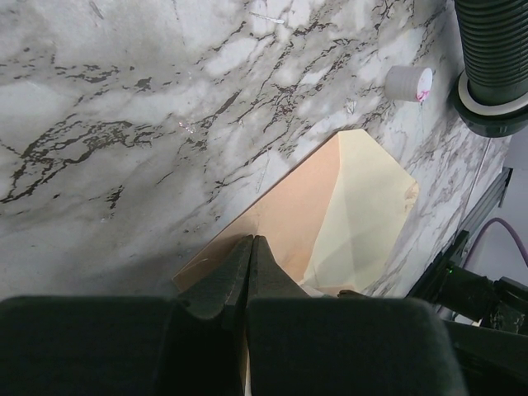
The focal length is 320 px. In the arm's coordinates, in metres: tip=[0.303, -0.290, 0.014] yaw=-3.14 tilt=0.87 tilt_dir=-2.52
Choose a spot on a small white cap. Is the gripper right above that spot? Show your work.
Small white cap: at (409, 82)
Where the gripper would land: (245, 239)
Offset right in the image: about 0.113 m
Offset up in the image: about 0.066 m
Image right, in the arm's axes = (cos(yaw), sin(yaw)) = (cos(-3.14), sin(-3.14)) = (-1.000, -0.002)
Image up, in the arm's axes = (-sin(yaw), cos(yaw)) = (0.002, -1.000)
Move = offset right * image right + offset up * image up = 0.113 * (-1.000, -0.002) + 0.066 * (0.002, -1.000) = (-0.113, -0.066) m
New position = tip + move = (0.303, -0.290) + (-0.113, -0.066) = (0.190, -0.356) m
Length of the move = sqrt((-0.113)^2 + (-0.066)^2) = 0.131 m
Lined up (within 0.02 m)? 0.131 >= 0.02, so no
